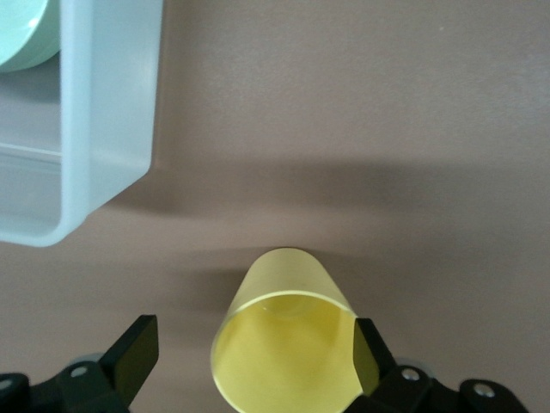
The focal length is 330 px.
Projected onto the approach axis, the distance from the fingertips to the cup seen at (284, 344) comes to 45mm.
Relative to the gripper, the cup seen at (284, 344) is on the right.
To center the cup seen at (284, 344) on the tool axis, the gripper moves 14mm to the right and 27mm down.
